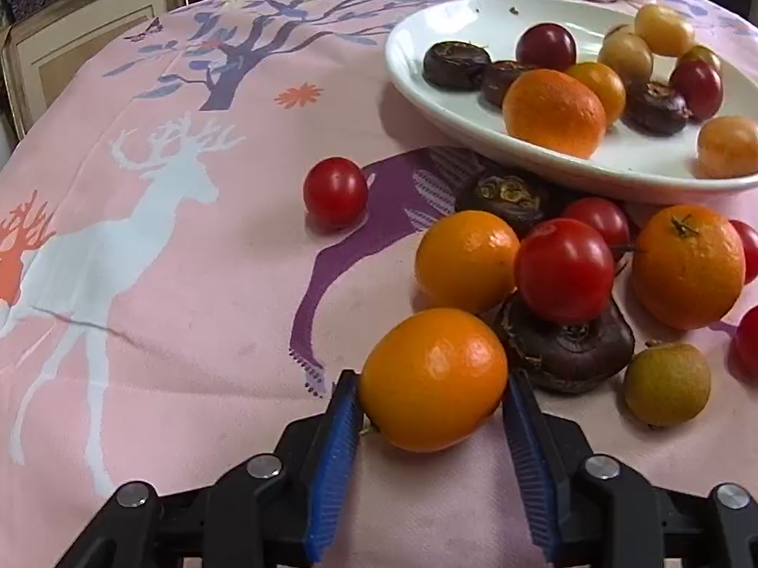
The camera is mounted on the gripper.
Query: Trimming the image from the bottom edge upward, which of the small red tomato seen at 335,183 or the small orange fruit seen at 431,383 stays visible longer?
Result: the small red tomato
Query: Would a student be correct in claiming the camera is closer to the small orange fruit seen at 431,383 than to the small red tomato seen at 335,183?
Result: yes
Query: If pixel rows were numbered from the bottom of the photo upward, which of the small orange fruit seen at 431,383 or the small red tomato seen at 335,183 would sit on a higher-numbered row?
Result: the small red tomato
